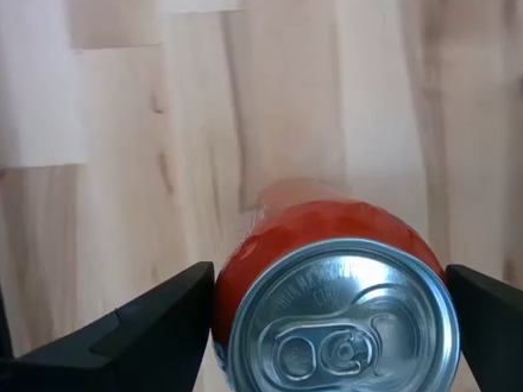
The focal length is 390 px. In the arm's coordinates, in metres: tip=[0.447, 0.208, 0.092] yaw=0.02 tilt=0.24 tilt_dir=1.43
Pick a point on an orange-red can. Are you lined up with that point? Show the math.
Orange-red can: at (331, 315)
Going straight down, the gripper lands at: (331, 279)
Offset right in the picture ≈ -0.003 m
Offset up in the picture ≈ -0.002 m
Picture right, in the arm's axes = (cos(yaw), sin(yaw)) = (cos(0.02), sin(0.02)) = (1.000, 0.020)
Picture up, in the arm's axes = (-sin(yaw), cos(yaw)) = (-0.020, 1.000)
Move = offset right × picture right + offset up × picture up = -0.003 × (1.000, 0.020) + (-0.002) × (-0.020, 1.000) = (-0.003, -0.002) m
New position = tip + move = (0.447, 0.208) + (-0.003, -0.002) = (0.444, 0.206) m
Distance to move = √((-0.003)² + (-0.002)²) = 0.004 m
Lined up (within 0.02 m)? 0.004 < 0.02, so yes
